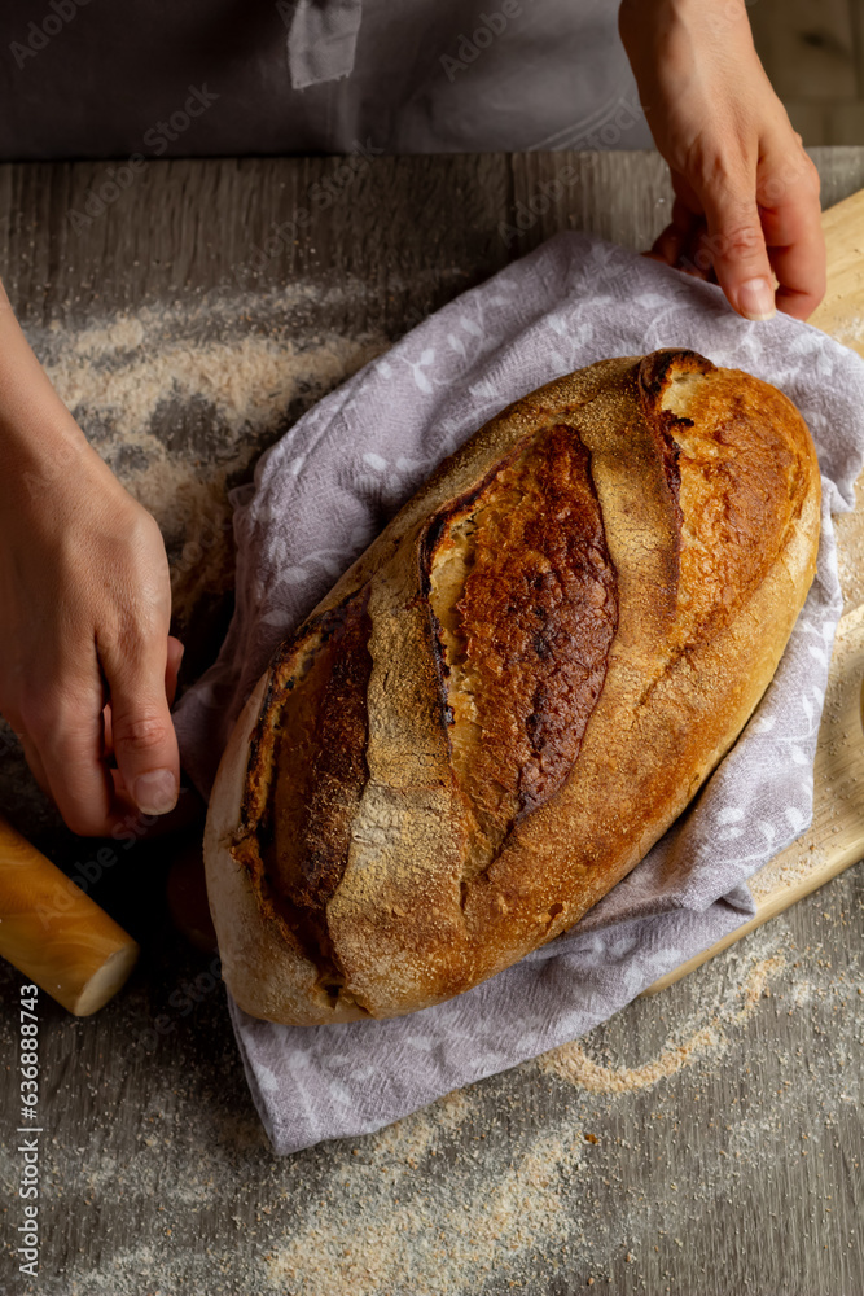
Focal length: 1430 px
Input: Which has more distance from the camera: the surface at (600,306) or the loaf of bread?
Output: surface at (600,306)
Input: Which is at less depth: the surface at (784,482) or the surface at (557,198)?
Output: surface at (784,482)
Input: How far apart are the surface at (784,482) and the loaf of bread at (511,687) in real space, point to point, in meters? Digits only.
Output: 0.146
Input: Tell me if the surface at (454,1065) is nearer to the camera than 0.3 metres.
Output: No
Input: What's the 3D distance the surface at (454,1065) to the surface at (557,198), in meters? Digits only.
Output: 0.410
